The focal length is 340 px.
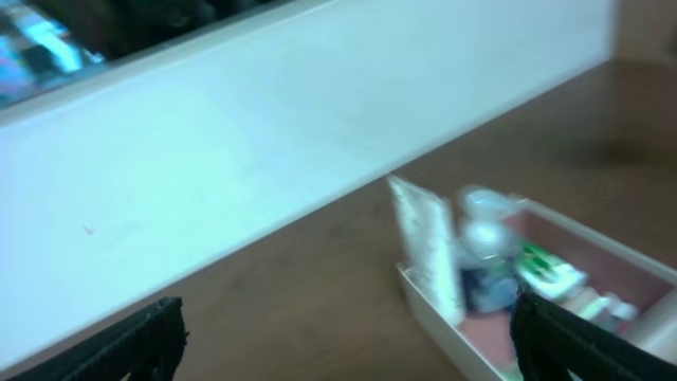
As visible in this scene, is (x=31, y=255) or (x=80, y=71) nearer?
(x=80, y=71)

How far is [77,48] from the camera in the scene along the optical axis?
52.8 centimetres

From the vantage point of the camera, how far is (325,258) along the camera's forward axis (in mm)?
601

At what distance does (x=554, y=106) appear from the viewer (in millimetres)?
784

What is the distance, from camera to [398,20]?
25.13 inches

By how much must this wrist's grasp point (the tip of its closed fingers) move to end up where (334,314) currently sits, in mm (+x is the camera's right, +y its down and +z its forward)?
(-8, 146, 404)

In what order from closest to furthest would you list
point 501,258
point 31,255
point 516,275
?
point 501,258, point 516,275, point 31,255

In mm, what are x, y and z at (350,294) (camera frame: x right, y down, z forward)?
(15, 156, 520)

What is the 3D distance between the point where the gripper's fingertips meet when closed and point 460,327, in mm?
384

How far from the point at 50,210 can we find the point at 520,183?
78.8cm

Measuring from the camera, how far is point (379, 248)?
58.2 centimetres

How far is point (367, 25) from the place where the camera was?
0.620 meters

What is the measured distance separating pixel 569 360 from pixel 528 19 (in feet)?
2.912

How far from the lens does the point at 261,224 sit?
701mm

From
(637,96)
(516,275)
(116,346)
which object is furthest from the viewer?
(637,96)

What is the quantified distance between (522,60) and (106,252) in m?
0.955

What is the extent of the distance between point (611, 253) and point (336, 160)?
0.475m

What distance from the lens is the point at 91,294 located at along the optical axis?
62.2 centimetres

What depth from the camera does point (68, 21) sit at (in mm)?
515

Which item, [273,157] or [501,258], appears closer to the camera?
[501,258]

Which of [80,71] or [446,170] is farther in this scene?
[446,170]

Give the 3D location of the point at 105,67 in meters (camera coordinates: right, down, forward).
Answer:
(-0.366, -0.193, 0.528)

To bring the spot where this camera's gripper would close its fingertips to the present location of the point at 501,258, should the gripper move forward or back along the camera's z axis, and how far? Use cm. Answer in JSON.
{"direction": "forward", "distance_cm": 27.7}

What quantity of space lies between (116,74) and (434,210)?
0.511 meters

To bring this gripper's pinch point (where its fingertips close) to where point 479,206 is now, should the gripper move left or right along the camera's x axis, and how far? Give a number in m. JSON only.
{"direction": "right", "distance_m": 0.144}

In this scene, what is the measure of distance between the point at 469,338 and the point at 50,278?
26.67 inches

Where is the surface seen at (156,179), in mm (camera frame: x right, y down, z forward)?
(-317, -20, 585)
